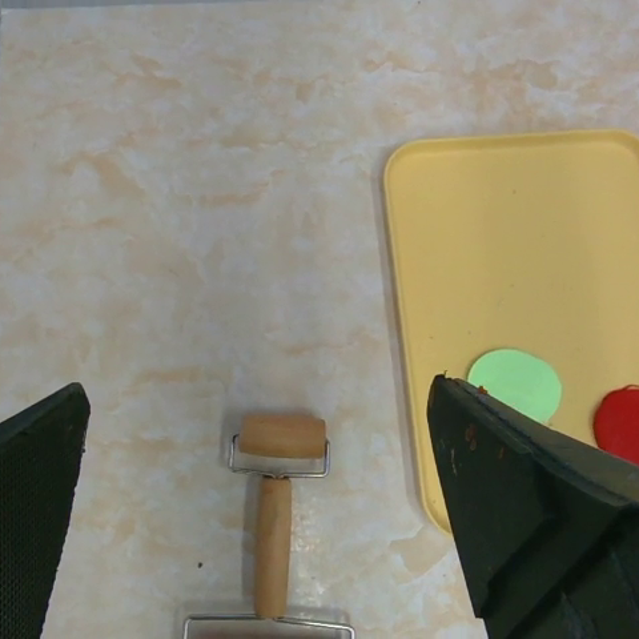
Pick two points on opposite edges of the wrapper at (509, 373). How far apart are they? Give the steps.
Real size ≈ 6.7 cm
Edge pixels: (479, 357), (559, 401)
Size in the image = √((559 - 479)² + (401 - 357)²) = 91 px
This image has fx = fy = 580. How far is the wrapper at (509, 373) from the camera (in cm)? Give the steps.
Depth = focal length × real size / size in the image = 580 × 6.7 / 91 = 42.7 cm
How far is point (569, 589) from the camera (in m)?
0.08
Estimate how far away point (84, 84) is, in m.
0.48
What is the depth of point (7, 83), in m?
0.48
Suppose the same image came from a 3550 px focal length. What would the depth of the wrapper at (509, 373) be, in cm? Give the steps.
Depth = focal length × real size / size in the image = 3550 × 6.7 / 91 = 261.4 cm
